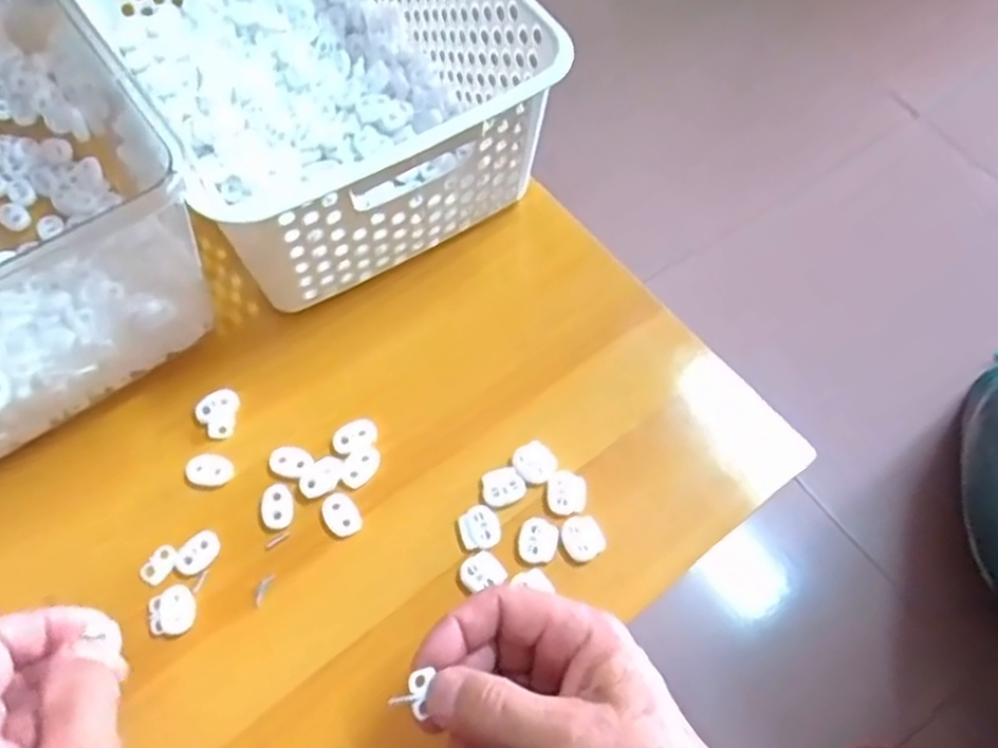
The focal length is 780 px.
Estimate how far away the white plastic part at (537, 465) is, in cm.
41.7
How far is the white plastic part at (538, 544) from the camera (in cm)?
39.8
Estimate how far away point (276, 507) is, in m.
0.402
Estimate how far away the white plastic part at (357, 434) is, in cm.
42.4
